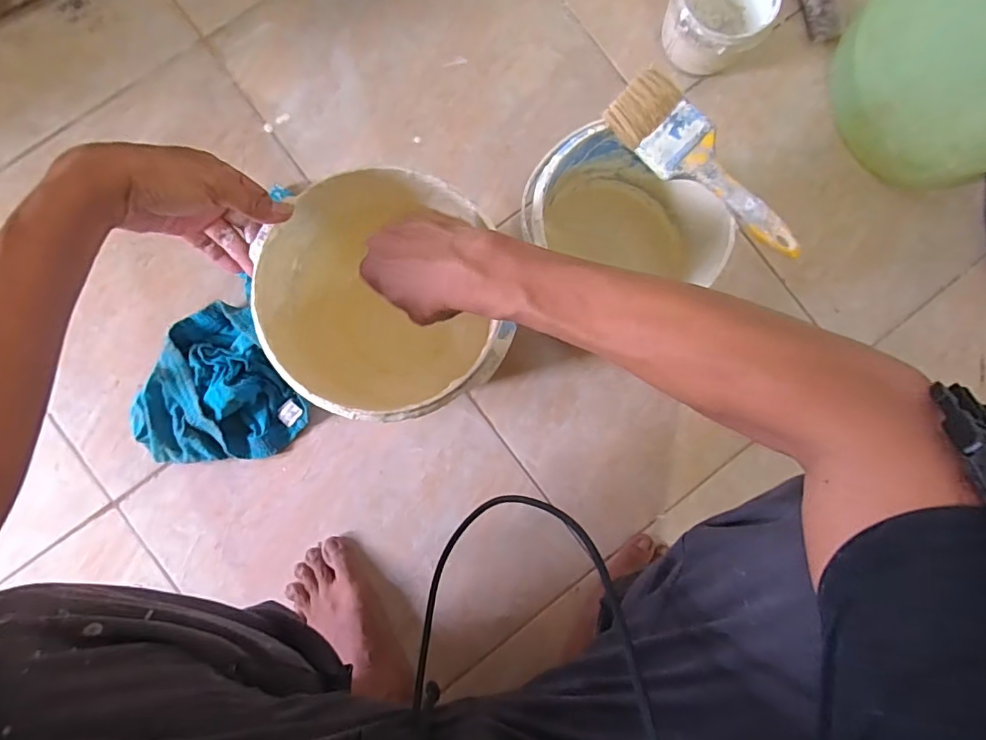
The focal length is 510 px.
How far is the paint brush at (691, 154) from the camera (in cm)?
42.8
